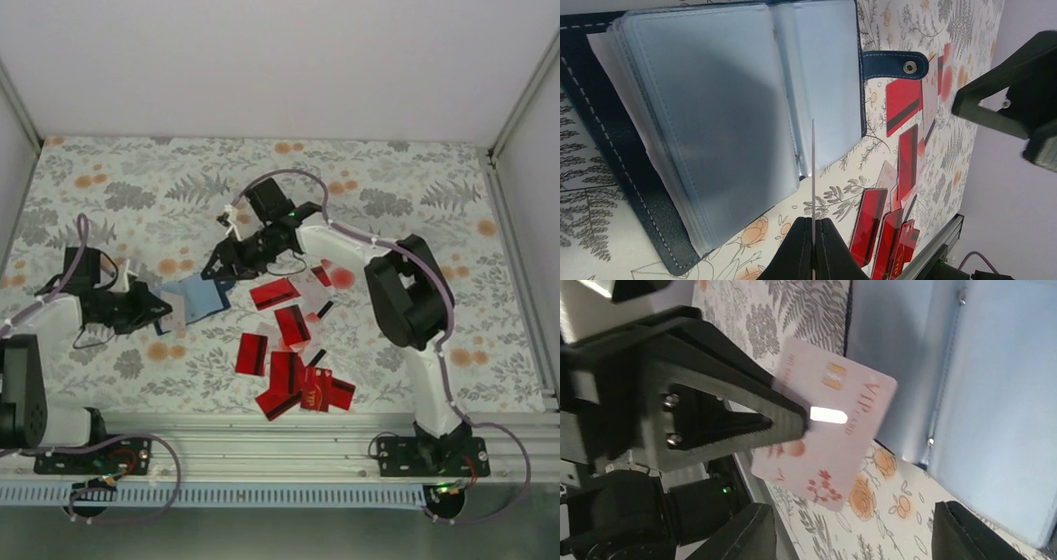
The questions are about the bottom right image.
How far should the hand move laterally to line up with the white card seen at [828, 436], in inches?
left by 0.6
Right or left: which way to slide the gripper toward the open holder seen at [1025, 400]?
right
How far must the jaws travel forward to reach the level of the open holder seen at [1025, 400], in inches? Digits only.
2.2
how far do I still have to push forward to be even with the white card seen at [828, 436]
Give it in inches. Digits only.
3.4
